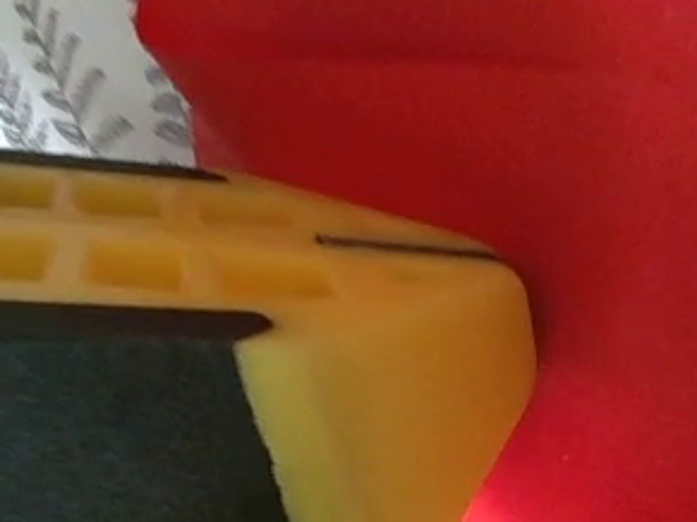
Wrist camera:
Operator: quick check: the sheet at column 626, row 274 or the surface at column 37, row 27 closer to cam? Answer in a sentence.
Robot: Between the sheet at column 626, row 274 and the surface at column 37, row 27, the lens is nearest to the sheet at column 626, row 274.
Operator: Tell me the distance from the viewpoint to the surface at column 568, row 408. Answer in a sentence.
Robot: The surface at column 568, row 408 appears at a camera distance of 10.2 cm.
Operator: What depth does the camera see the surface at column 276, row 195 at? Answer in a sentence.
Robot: The photo places the surface at column 276, row 195 at a depth of 11.0 cm.
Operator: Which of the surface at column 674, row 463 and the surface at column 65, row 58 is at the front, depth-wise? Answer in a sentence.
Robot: Weighing the surface at column 674, row 463 against the surface at column 65, row 58 for camera distance, the nearer is the surface at column 674, row 463.
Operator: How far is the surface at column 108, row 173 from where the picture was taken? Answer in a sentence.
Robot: Seen from the camera, the surface at column 108, row 173 lies at a depth of 10.7 cm.
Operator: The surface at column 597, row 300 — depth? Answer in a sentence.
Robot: The photo places the surface at column 597, row 300 at a depth of 9.5 cm.
